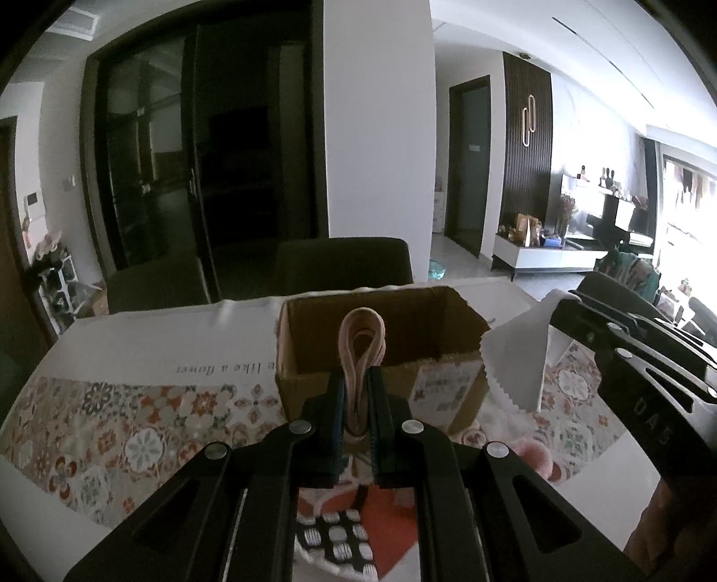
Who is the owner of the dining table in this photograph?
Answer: The owner of the table cannot be determined from the photograph.
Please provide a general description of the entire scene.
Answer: The photograph shows an indoor living space with a table covered by a patterned cloth, on which an open cardboard box stands. A black gripper in the foreground holds a folded pink strip, while another black gripper at the right holds a pale piece of material. Chairs, dark-framed glass doors and a bright window are visible in the background.
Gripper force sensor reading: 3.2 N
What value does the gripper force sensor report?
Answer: It reports 3.2 N.
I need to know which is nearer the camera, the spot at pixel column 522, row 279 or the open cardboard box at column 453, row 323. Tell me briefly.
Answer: The open cardboard box at column 453, row 323 is in front.
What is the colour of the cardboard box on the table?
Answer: The cardboard box is brown.
